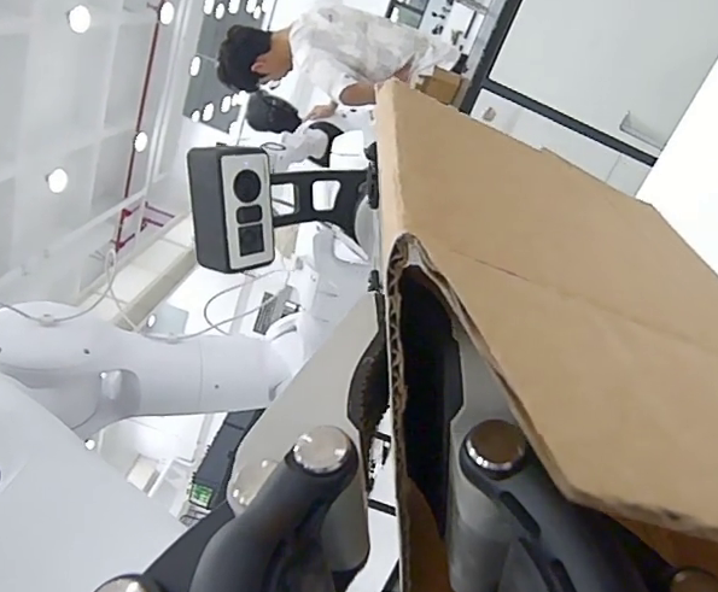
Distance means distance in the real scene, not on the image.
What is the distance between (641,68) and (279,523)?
3.300 ft

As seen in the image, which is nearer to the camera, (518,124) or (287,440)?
(287,440)

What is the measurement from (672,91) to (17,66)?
5.636 metres

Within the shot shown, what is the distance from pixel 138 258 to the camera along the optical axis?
7104 millimetres

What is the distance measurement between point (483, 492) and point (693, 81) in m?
1.021

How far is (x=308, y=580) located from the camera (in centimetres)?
8.1

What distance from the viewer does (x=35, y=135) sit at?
5.649 meters

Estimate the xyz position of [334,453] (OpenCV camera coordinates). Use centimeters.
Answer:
(-0.4, 2.4, 8.9)

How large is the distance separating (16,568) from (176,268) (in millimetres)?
6922

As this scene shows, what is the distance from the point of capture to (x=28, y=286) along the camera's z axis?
6.121 metres

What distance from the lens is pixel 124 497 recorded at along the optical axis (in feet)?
1.475

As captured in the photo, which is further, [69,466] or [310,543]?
[69,466]

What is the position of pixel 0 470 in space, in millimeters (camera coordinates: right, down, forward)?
(-227, 112, 396)

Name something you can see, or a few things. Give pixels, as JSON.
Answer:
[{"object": "carton", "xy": [659, 365]}]

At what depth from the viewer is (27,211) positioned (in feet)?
19.096

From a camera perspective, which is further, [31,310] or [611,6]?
[611,6]

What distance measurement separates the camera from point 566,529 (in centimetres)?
7.1

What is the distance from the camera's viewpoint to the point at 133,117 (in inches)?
270.28
